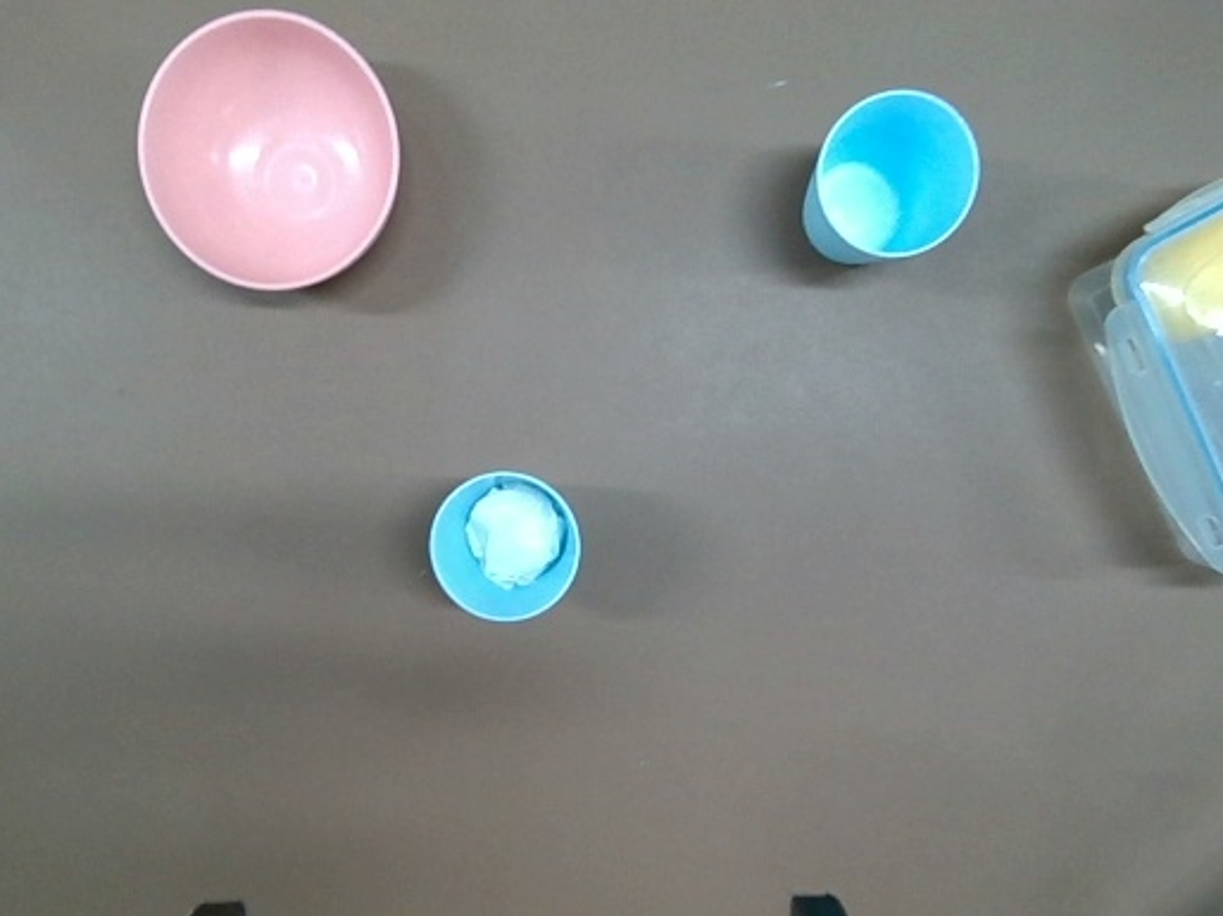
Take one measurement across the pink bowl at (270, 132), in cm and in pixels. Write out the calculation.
True size: about 13.2 cm
Edges: (139, 149), (398, 149)
Size in pixels = 398 - 139 = 259 px
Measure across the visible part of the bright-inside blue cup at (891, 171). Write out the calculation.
True size: about 8.6 cm
Edges: (891, 91), (891, 258)
Size in pixels = 258 - 91 = 167 px
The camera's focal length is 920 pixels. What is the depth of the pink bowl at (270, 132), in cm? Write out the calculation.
Distance from the camera = focal length * true size / size in pixels = 920 * 13.2 / 259 = 46.9 cm
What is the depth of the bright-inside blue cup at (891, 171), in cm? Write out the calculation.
Distance from the camera = focal length * true size / size in pixels = 920 * 8.6 / 167 = 47.4 cm
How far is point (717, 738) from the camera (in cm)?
56.6
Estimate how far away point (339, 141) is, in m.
0.497
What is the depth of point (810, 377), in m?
0.530
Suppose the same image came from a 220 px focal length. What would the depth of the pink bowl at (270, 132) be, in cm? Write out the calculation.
Distance from the camera = focal length * true size / size in pixels = 220 * 13.2 / 259 = 11.2 cm
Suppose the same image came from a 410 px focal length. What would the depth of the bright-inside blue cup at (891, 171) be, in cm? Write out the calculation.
Distance from the camera = focal length * true size / size in pixels = 410 * 8.6 / 167 = 21.1 cm
